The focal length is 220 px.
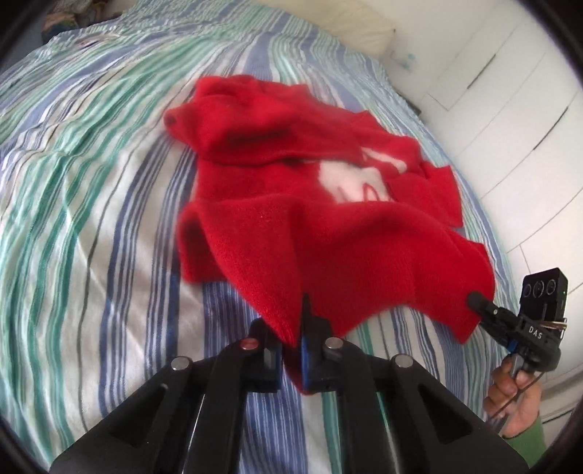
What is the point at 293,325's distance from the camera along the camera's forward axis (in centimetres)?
9.1

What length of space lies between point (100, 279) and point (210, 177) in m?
0.106

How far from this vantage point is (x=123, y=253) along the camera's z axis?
106mm

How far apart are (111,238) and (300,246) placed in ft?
0.388

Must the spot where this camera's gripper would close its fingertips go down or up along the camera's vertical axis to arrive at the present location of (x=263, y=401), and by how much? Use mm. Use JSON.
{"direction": "down", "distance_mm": 51}

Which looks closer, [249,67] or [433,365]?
[433,365]

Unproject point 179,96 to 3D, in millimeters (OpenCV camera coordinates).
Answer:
(-128, -170, 201)

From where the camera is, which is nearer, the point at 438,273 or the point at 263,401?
the point at 263,401

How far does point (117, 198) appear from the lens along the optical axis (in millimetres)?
118

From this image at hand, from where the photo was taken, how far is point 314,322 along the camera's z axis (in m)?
0.092

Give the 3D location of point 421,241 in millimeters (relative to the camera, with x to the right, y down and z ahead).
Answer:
(117, 0, 174)

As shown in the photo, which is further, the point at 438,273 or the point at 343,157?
the point at 343,157

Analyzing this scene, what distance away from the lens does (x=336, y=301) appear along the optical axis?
5.39 inches

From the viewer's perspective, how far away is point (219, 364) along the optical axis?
6.5 centimetres

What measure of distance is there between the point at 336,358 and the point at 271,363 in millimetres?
23

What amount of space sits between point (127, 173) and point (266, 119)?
0.441 ft

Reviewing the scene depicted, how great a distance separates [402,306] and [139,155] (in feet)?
0.826

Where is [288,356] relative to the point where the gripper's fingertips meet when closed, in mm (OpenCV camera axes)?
(0, 14, -43)

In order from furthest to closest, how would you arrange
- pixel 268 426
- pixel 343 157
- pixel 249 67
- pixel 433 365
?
pixel 249 67
pixel 343 157
pixel 433 365
pixel 268 426

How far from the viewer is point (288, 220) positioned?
0.131 m

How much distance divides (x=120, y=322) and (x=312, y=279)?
115 mm

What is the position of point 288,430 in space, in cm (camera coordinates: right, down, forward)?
(0.0, 10.5, 9.4)

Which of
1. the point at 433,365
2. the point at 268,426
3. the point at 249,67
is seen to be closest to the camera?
the point at 268,426

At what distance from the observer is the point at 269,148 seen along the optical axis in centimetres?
19.3

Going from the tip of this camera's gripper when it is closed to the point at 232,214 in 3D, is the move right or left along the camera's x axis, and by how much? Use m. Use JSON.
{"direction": "left", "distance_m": 0.029}

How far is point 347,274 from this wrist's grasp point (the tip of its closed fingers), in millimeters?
44

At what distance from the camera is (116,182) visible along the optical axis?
122 mm
